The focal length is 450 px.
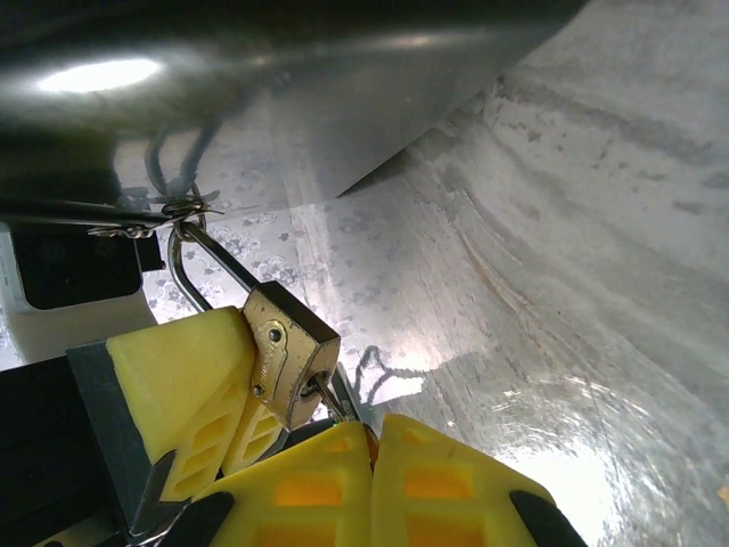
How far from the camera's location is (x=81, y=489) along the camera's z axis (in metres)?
0.138

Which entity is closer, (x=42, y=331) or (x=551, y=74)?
(x=551, y=74)

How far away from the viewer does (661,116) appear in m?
0.048

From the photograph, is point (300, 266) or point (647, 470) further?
point (300, 266)

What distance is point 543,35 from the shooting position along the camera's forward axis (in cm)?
5.9

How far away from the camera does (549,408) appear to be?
8.2 cm

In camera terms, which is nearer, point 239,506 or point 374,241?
point 239,506

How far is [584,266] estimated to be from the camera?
0.212 feet

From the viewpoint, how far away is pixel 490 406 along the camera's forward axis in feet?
0.351

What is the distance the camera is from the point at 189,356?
112 mm

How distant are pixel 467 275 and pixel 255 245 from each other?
0.547 metres

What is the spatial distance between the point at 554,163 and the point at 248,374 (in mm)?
87

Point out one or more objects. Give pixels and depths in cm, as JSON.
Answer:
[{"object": "padlock", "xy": [291, 353], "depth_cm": 10.5}]

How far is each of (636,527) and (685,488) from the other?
15 mm

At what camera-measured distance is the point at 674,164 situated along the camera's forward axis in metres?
0.048

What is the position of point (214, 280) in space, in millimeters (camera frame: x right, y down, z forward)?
(-210, 9, 617)

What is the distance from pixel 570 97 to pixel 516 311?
0.133 ft

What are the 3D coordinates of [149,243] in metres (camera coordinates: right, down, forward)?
(-0.093, -0.013, 0.191)
